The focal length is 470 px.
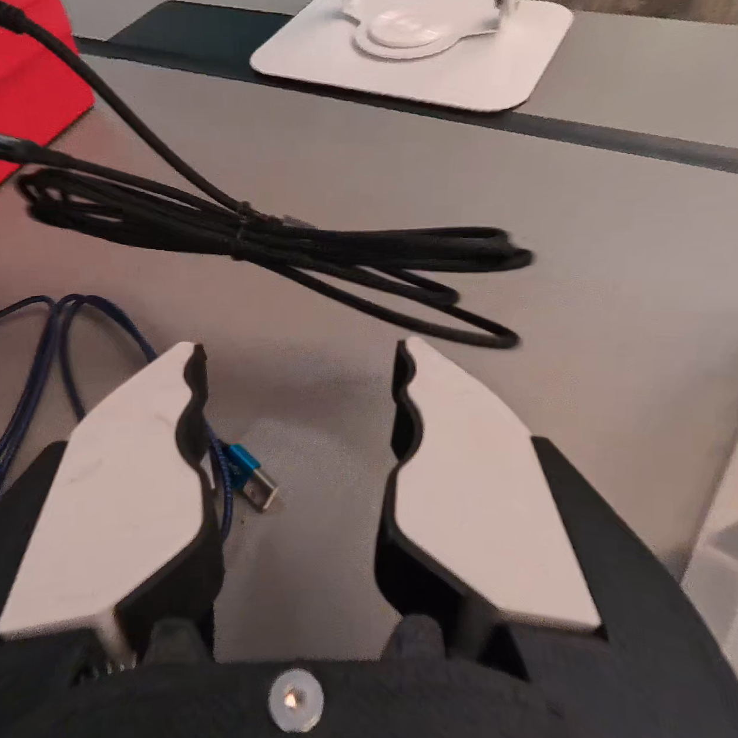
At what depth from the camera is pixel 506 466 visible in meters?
0.090

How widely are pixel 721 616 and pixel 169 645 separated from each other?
0.493 feet

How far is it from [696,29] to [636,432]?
35.2 centimetres

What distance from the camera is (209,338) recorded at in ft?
0.770

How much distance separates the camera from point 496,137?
322 mm

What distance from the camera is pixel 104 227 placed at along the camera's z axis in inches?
5.49

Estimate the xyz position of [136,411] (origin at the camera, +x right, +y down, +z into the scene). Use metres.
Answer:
(-0.050, 0.009, 0.093)

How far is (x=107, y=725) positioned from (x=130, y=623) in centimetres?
1.7

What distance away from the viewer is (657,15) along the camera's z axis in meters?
1.951

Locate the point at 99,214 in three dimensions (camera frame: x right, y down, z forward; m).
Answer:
(-0.086, -0.049, 0.138)

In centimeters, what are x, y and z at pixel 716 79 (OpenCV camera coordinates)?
(22.3, -19.1, 35.0)

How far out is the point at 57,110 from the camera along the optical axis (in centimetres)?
32.5

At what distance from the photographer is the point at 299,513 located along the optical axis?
0.188 meters

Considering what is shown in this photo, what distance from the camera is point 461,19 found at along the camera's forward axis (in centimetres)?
40.0

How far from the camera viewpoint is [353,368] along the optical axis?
0.226 m
